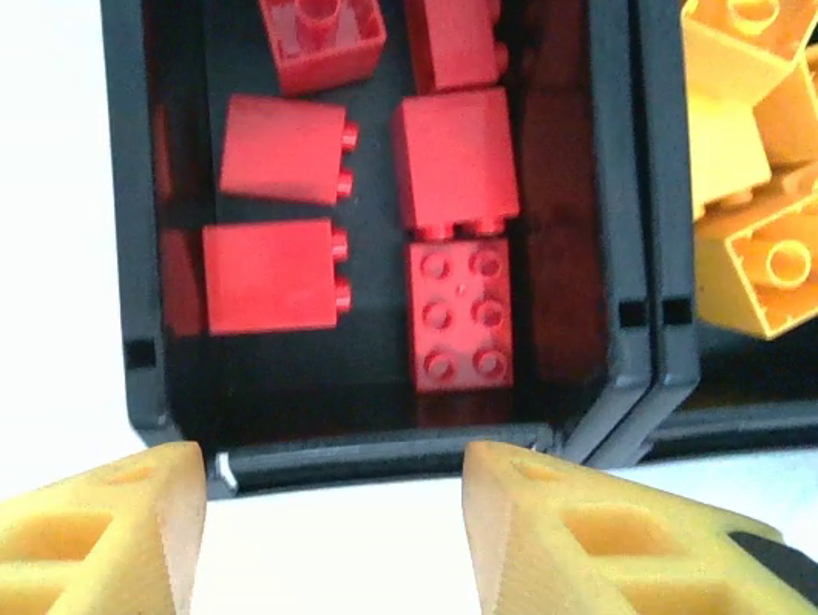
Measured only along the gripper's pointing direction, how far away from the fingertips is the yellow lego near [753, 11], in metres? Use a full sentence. Projected onto the approach axis, the distance from the fingertips to the yellow lego near [753, 11] comes to 0.110 metres.
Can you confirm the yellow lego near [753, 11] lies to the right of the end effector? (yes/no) Yes.
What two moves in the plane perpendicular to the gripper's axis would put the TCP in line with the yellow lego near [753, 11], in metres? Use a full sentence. To center the yellow lego near [753, 11] on the tool axis, the gripper moves 0.118 metres right and 0.058 metres up.
